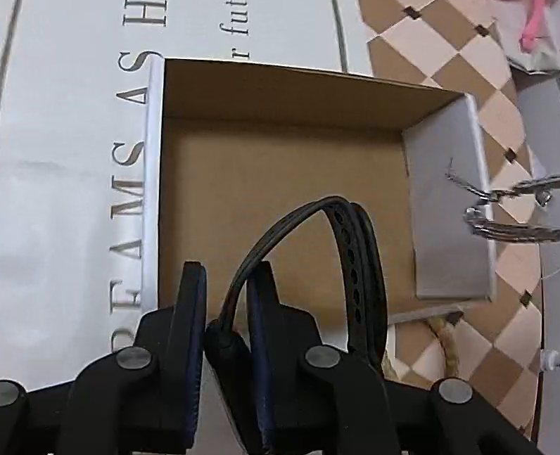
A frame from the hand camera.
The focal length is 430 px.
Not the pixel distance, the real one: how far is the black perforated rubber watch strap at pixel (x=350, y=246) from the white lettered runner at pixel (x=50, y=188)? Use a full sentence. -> The straight-line distance between the black perforated rubber watch strap at pixel (x=350, y=246) and the white lettered runner at pixel (x=50, y=188) is 173 millimeters.
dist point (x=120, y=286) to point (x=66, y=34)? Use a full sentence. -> The estimated distance from point (x=66, y=34) to point (x=120, y=286) is 158 millimeters.
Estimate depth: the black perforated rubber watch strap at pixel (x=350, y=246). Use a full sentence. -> From the look of it, the black perforated rubber watch strap at pixel (x=350, y=246) is 122 millimeters from the camera.
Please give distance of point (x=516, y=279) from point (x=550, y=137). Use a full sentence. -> Measured in 3D, the distance from point (x=516, y=279) to point (x=550, y=137) is 631 millimeters.
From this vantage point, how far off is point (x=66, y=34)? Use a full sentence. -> From the lens, point (x=66, y=34) is about 223 millimeters away.
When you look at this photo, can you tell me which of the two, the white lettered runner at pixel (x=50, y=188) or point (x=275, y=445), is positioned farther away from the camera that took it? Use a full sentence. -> Comparing point (x=275, y=445) and the white lettered runner at pixel (x=50, y=188), the more distant object is the white lettered runner at pixel (x=50, y=188).
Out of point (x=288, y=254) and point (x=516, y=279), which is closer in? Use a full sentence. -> Of point (x=288, y=254) and point (x=516, y=279), nearest the camera position is point (x=288, y=254).
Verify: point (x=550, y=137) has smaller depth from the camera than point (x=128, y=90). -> No.
